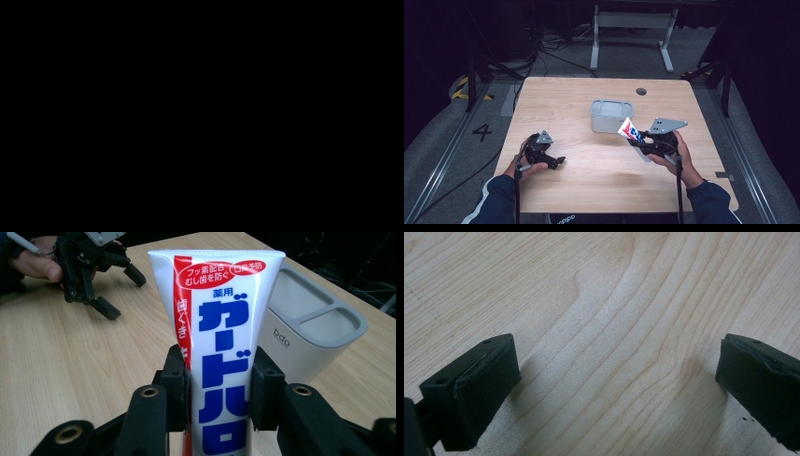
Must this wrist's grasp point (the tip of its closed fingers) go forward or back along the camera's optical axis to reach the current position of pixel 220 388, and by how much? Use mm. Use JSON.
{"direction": "back", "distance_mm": 32}

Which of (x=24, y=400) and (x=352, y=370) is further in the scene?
(x=352, y=370)

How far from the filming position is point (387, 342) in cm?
33.2

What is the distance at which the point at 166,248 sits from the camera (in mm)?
490

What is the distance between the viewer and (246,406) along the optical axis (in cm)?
8.3

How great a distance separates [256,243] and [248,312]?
54.0 centimetres

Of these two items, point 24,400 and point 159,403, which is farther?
point 24,400

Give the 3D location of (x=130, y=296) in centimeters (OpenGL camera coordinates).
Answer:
(-12.1, 8.5, -36.5)

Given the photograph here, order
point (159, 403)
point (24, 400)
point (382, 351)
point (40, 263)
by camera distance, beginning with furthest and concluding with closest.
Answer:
point (382, 351)
point (40, 263)
point (24, 400)
point (159, 403)

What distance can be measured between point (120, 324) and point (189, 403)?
270 mm

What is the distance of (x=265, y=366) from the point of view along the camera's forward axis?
7.8 centimetres

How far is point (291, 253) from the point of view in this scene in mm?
1547

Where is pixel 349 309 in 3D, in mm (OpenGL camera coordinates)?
(150, 33, -198)

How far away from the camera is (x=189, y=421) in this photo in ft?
0.272

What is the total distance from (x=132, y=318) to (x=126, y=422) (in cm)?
29.5

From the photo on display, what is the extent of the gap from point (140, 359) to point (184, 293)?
222 millimetres

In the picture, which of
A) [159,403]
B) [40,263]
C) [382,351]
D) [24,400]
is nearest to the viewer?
[159,403]

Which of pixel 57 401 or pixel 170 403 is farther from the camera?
pixel 57 401

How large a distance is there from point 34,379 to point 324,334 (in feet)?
1.134

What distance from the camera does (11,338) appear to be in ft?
0.952

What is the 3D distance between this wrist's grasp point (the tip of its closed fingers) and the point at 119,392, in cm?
17.8

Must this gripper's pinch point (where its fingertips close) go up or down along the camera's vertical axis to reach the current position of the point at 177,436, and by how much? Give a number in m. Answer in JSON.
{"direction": "down", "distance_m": 0.095}

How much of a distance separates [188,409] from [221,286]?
1.92 inches

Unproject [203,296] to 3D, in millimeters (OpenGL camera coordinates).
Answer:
(2, 18, -75)

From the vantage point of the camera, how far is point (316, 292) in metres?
0.220

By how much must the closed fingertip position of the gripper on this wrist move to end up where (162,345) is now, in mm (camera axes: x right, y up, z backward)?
(-61, 4, -186)

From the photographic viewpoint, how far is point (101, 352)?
0.929 feet
